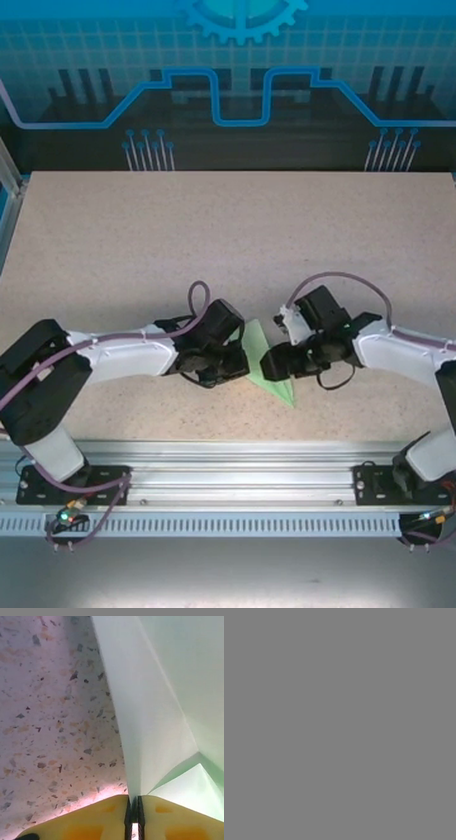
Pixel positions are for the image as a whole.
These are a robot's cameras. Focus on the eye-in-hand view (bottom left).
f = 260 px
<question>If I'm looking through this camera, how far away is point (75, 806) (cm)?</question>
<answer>10.2 centimetres or so.</answer>
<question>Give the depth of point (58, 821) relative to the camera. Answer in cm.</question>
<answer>Maybe 7.3 centimetres.</answer>
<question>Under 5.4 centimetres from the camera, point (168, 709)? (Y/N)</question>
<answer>N.</answer>
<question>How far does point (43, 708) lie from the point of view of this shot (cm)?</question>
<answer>That's 8.3 centimetres.</answer>
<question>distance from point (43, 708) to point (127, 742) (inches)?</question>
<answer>approx 1.4 inches</answer>
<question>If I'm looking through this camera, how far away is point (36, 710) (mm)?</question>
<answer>Point (36, 710) sits about 82 millimetres away.</answer>
